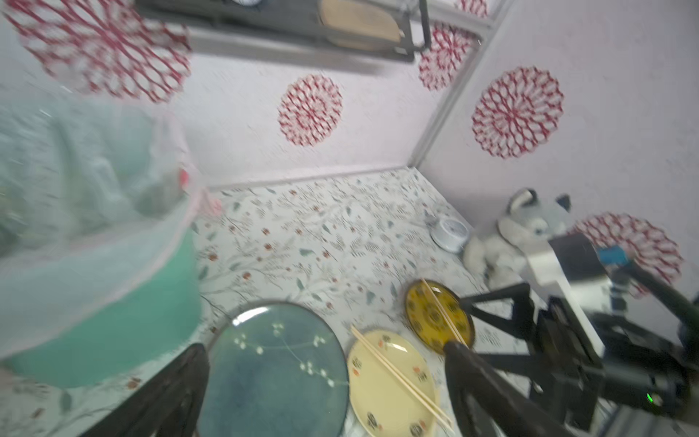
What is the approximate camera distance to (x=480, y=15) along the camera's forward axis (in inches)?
24.54

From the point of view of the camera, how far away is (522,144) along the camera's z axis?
65.4cm

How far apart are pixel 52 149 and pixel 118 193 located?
0.078 meters

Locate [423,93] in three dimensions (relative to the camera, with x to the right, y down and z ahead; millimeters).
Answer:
(265, -335, 710)

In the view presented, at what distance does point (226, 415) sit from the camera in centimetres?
31.1

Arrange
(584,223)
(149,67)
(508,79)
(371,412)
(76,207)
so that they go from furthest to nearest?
(508,79) → (584,223) → (149,67) → (371,412) → (76,207)

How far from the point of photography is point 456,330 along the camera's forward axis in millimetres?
472

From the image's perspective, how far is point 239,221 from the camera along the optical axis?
538 millimetres

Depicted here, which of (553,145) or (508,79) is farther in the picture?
(508,79)

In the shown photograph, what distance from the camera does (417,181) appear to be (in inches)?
32.55

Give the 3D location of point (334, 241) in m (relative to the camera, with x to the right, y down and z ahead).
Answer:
(0.002, 0.055, 0.567)

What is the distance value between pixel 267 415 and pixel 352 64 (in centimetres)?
63.1

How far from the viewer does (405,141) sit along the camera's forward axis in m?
0.811

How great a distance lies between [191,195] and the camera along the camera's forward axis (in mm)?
213

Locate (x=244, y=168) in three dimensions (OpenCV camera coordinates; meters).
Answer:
(-0.221, -0.111, 0.612)

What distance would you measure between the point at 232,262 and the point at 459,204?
731 millimetres

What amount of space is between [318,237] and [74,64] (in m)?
0.480

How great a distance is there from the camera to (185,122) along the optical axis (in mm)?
484

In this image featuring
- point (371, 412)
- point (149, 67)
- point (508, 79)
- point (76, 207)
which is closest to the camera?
point (76, 207)

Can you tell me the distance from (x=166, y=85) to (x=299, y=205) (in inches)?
13.32

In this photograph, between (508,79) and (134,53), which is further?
(508,79)

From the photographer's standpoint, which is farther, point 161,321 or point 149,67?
point 149,67

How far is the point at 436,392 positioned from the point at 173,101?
66.1 cm
